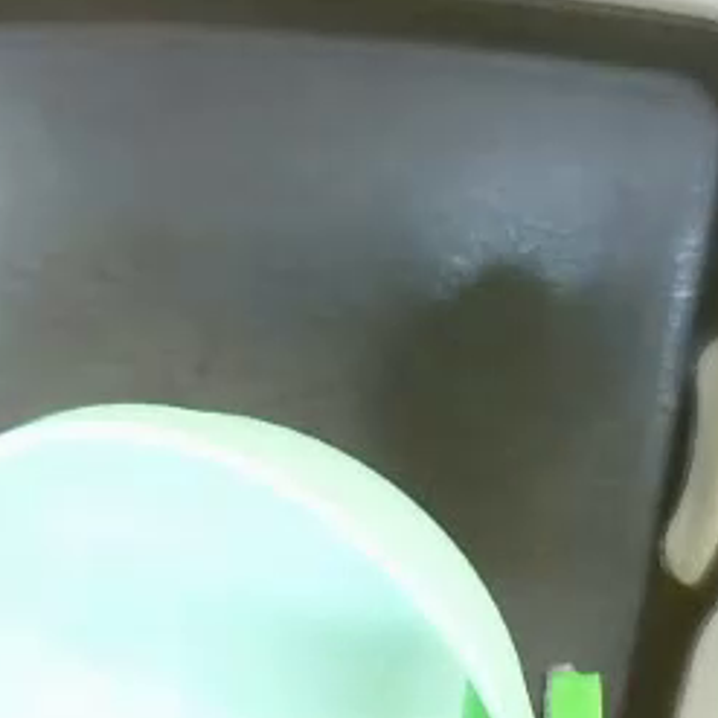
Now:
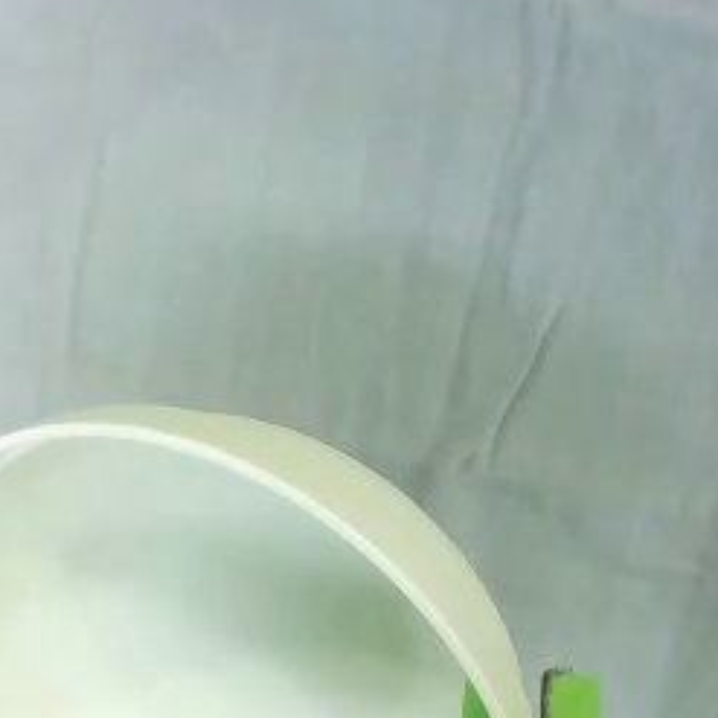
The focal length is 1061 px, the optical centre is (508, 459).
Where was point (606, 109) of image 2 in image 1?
[516, 190]
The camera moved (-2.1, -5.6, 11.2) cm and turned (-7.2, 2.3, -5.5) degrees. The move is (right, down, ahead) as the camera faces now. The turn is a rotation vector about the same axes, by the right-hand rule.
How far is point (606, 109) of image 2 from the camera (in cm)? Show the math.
Match in image 1: (516, 190)
Lens distortion: too large to triangulate
Depth ≈ 21.5 cm
